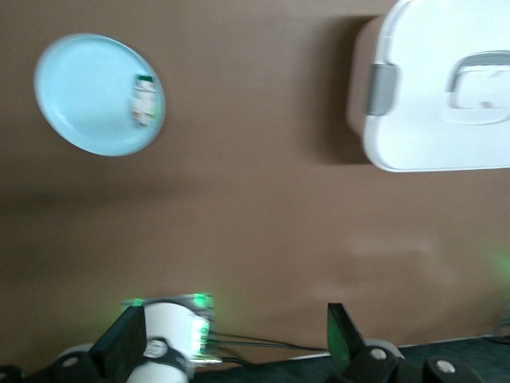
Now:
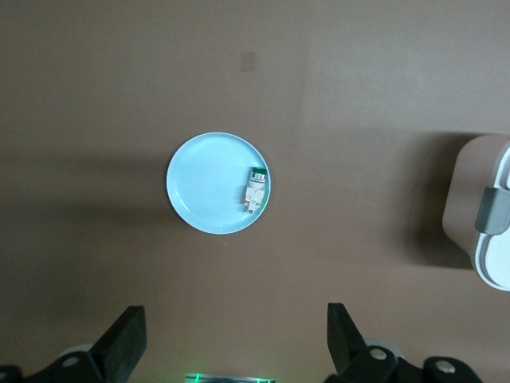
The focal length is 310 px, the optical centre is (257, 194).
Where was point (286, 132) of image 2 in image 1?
[168, 29]
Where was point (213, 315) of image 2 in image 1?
[134, 241]
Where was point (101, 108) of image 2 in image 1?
out of view
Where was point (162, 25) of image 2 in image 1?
out of view
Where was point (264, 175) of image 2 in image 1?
[152, 82]
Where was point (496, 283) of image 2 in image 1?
[389, 166]
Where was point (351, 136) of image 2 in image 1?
[242, 28]
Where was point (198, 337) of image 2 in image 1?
[123, 265]
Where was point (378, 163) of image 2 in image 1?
[276, 58]
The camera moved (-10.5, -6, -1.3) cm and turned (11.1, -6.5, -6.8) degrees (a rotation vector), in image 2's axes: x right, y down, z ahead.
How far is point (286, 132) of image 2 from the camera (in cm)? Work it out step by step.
Same point in image 1: (168, 29)
Lens distortion: small
Without the rotation = (168, 29) rotated by (-11.1, 6.5, 6.8) degrees = (225, 96)
Parallax in x = 225 - 286 = -61 px
Pixels from centre = 225 - 257 = -32 px
Depth = (focal length * move right - pixels from centre * move ahead) / parallax = (310 * (-10.5) - (-32) * (-1.3)) / (-61) = (-3255 - 41.6) / (-61) = -3296.6 / (-61) = 54.0 cm
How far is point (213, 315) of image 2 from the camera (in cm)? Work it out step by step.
Same point in image 1: (134, 241)
Lens distortion: small
Without the rotation = (134, 241) rotated by (-11.1, 6.5, 6.8) degrees = (160, 289)
Parallax in x = 160 - 213 = -53 px
Pixels from centre = 160 - 257 = -97 px
Depth = (focal length * move right - pixels from centre * move ahead) / parallax = (310 * (-10.5) - (-97) * (-1.3)) / (-53) = (-3255 - 126.1) / (-53) = -3381.1 / (-53) = 63.8 cm
